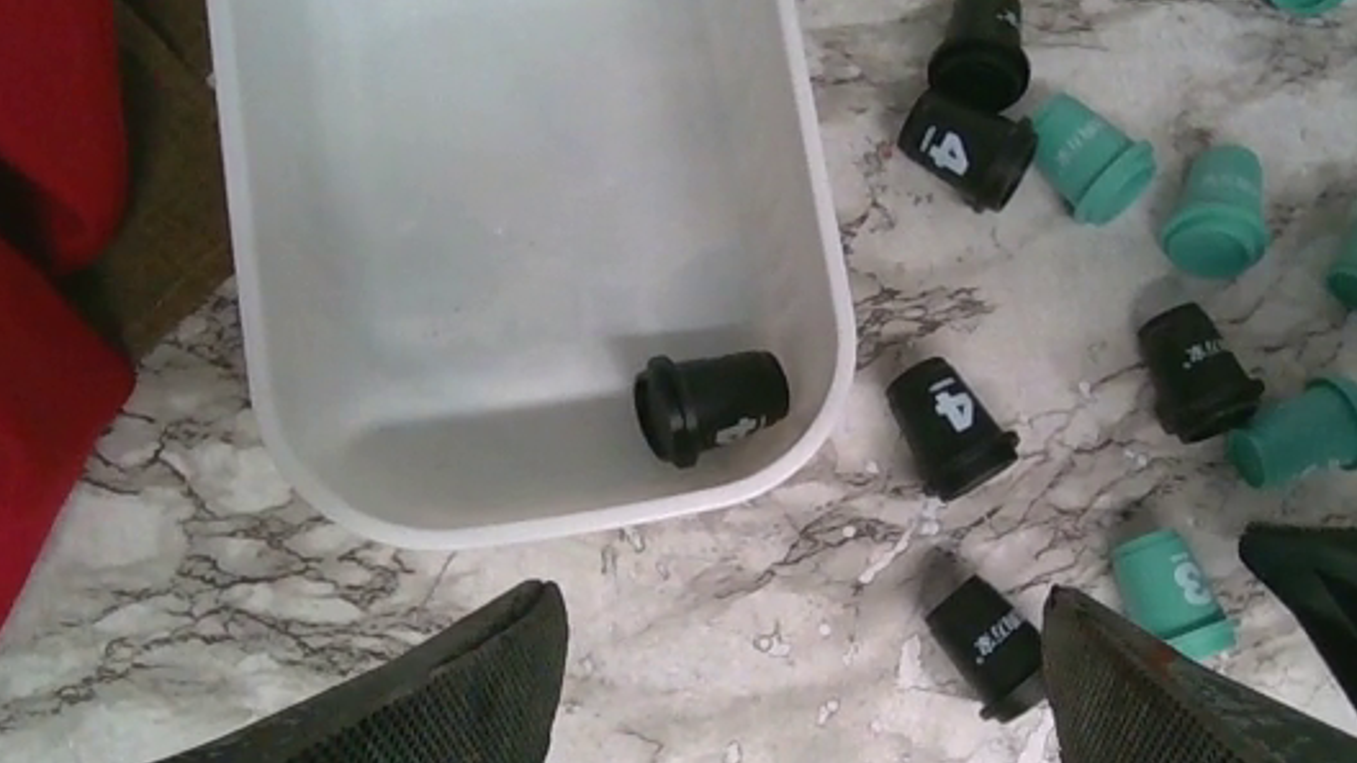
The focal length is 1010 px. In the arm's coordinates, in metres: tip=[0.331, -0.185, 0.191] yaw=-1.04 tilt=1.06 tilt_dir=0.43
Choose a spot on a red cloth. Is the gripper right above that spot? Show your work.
Red cloth: pixel (55, 70)
Where the gripper would land: (693, 636)
Error right in the image ~ -0.181 m
Error up in the image ~ 0.154 m
Image right, in the arm's axes = (cos(yaw), sin(yaw)) = (cos(-1.04), sin(-1.04)) = (0.506, -0.862)
Image up, in the arm's axes = (-sin(yaw), cos(yaw)) = (0.862, 0.506)
Move = error right * image right + error up * image up = -0.181 * (0.506, -0.862) + 0.154 * (0.862, 0.506) = (0.041, 0.234) m
Target = tip + move = (0.331, -0.185) + (0.041, 0.234) = (0.372, 0.049) m
Length of the move = sqrt(0.041**2 + 0.234**2) = 0.238 m
Lined up (within 0.02 m)? 0.238 >= 0.02, so no
